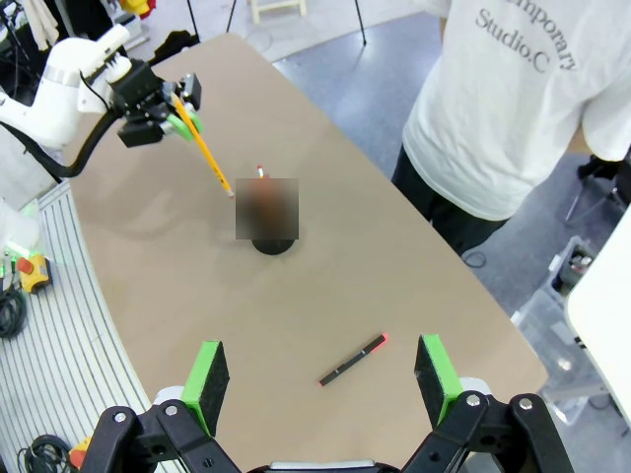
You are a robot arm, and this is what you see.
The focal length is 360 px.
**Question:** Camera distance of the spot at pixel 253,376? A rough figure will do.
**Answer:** 0.55 m.

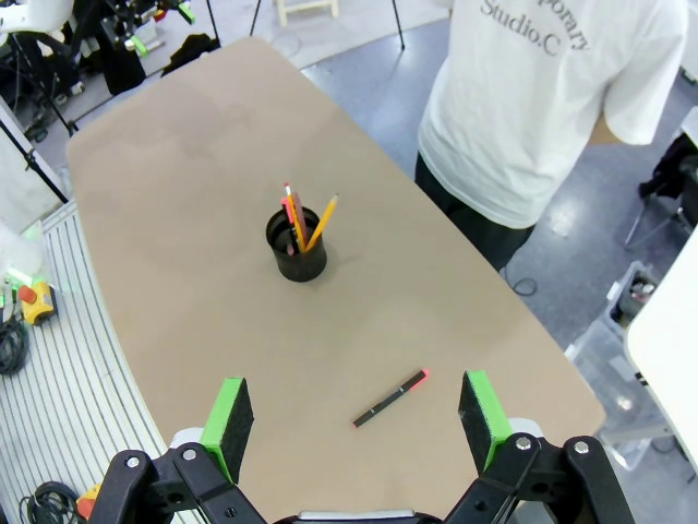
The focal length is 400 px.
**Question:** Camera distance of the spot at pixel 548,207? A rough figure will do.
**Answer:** 1.78 m.

